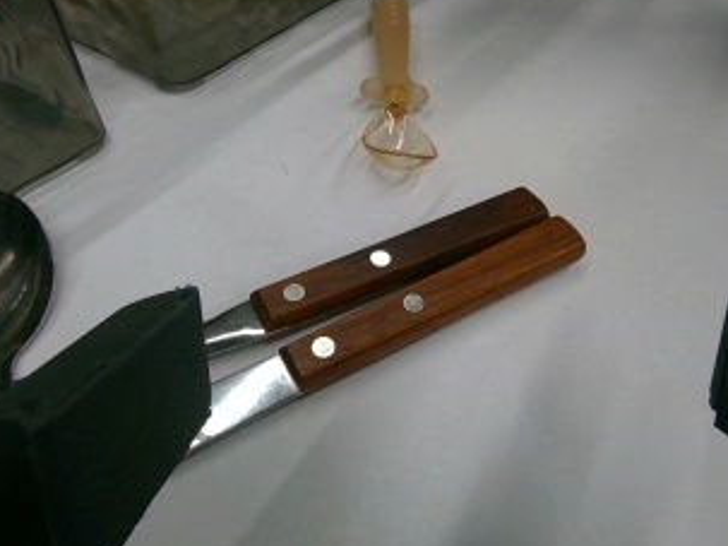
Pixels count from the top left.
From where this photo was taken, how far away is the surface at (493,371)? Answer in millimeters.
From the viewpoint of this photo, the surface at (493,371) is 143 mm away.
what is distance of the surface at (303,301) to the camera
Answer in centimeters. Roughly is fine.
In camera coordinates, the surface at (303,301) has a depth of 14 cm.
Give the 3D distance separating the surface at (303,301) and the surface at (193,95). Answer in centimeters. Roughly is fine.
The actual distance between the surface at (303,301) and the surface at (193,95) is close to 12 cm.
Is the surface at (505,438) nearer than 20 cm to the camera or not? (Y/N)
Y
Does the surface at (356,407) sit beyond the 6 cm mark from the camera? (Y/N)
Y
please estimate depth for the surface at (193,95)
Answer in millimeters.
The surface at (193,95) has a depth from the camera of 212 mm.
